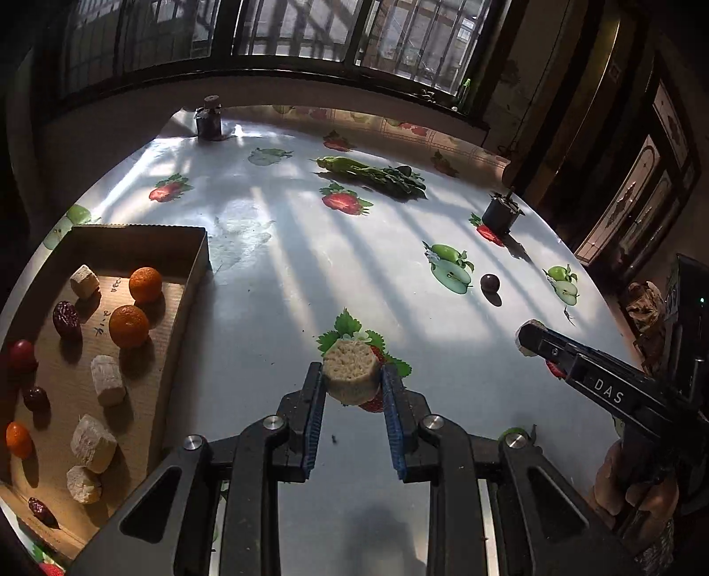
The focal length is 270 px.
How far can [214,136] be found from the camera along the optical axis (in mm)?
464

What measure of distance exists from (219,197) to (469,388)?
1.220 ft

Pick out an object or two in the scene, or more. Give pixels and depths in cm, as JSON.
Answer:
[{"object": "round table", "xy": [283, 283], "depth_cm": 25.0}, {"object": "small dark jar", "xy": [209, 119], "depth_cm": 42.5}, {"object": "beige cylindrical chunk", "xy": [351, 370], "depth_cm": 11.0}, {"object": "cardboard tray", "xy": [195, 266], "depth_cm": 19.7}]

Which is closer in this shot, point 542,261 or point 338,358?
point 338,358

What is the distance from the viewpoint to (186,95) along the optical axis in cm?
78.7

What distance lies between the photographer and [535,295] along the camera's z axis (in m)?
0.35

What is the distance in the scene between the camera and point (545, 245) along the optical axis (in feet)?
1.48

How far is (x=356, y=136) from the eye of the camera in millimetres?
556

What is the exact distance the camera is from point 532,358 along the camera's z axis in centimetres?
26.5

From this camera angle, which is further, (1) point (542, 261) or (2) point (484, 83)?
(2) point (484, 83)

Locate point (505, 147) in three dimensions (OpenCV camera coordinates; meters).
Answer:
(0.846, -0.841, 1.176)

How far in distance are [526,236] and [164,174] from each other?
27.24 inches

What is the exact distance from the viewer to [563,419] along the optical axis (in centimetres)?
21.7

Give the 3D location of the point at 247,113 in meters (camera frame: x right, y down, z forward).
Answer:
(-0.250, -0.437, 0.500)

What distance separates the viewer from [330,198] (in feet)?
1.21

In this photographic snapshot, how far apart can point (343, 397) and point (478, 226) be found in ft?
1.41

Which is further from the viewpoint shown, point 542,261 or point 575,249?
point 575,249

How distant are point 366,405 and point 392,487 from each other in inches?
2.61
